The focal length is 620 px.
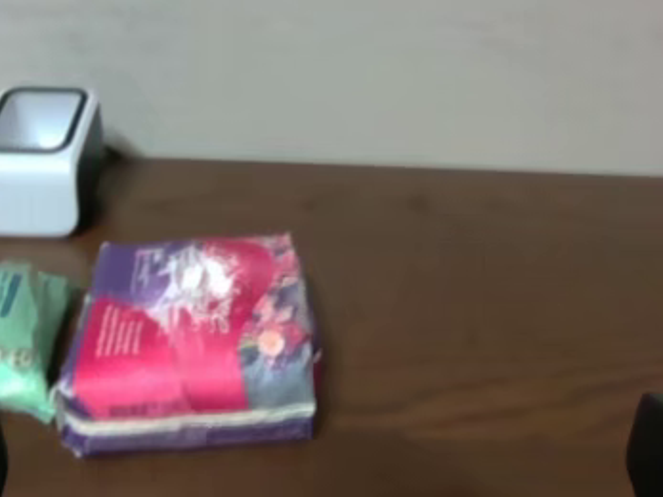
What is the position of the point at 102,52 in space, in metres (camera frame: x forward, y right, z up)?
(0.549, -0.209, 0.178)

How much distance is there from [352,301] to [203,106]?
26.8cm

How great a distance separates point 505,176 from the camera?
2.025 ft

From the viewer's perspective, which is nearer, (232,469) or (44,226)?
(232,469)

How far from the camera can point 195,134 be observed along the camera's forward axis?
0.59m

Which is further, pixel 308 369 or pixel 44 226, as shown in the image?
pixel 44 226

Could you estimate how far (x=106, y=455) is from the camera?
0.30m

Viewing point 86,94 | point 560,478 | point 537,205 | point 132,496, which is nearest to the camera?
point 132,496

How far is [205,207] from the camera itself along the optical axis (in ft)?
1.73

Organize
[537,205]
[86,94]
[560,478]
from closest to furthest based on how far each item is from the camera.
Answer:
[560,478] < [86,94] < [537,205]

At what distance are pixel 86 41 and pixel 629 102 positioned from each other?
50.9cm

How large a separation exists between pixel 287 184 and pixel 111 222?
16.2 centimetres

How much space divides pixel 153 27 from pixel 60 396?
1.229 feet

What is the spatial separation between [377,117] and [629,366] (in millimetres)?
319

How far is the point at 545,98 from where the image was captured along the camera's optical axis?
23.28 inches

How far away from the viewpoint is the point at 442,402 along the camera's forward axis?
347 mm

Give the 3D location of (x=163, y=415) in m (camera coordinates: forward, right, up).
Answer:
(0.287, -0.078, -0.078)

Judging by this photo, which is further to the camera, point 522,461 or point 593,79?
point 593,79

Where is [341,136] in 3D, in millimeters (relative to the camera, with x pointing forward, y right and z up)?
(602, 9, 109)

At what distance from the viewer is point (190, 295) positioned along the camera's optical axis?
0.32m

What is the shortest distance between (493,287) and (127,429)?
0.27 m

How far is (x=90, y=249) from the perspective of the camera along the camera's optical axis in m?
0.46

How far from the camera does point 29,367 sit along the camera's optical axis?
0.31m
